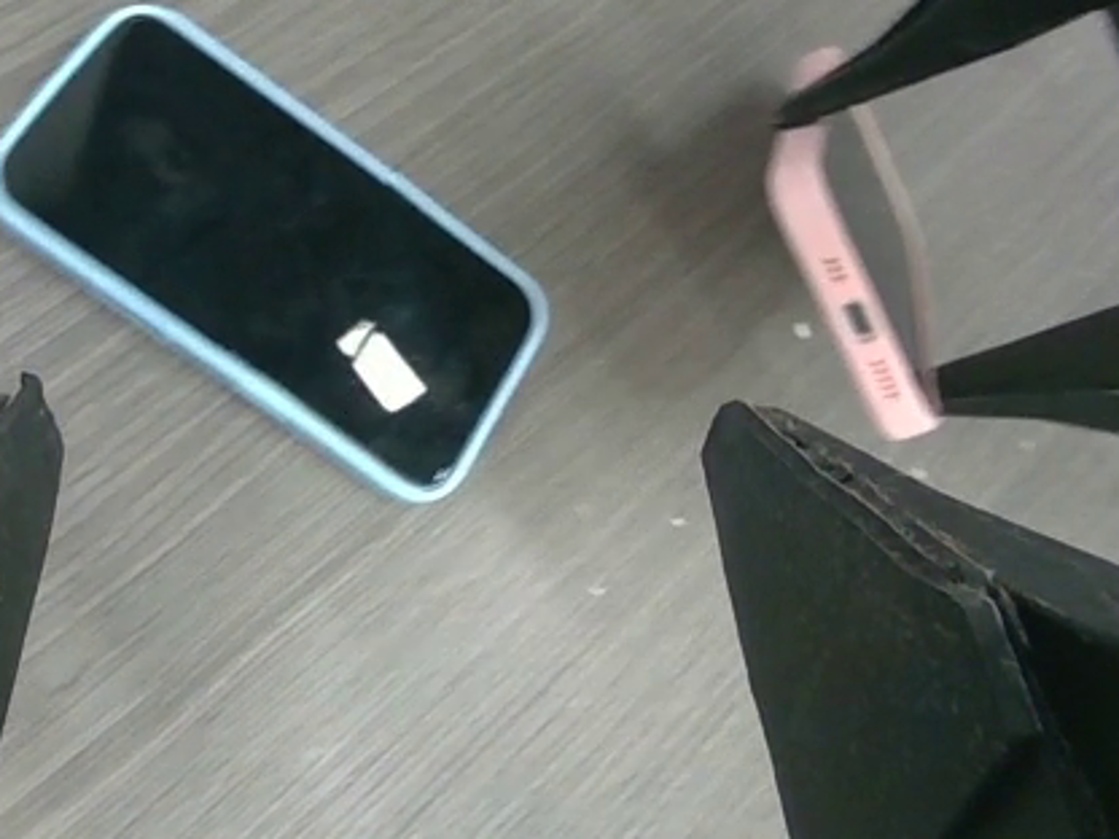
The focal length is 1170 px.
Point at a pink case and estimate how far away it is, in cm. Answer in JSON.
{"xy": [891, 383], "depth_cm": 27.3}
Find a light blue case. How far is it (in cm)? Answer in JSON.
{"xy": [28, 227], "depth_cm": 29.6}
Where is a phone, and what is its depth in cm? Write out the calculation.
Pixel: (170, 178)
Opposite edges: (43, 85), (502, 414)
Span in the image = √((502 - 43)² + (414 - 85)²) = 565 px
Physical span ≈ 15.4 cm
Distance = focal length × physical span / span in the image = 1170 × 15.4 / 565 = 31.9 cm
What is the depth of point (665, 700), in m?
0.338
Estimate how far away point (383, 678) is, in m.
0.312
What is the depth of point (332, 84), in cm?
34.8
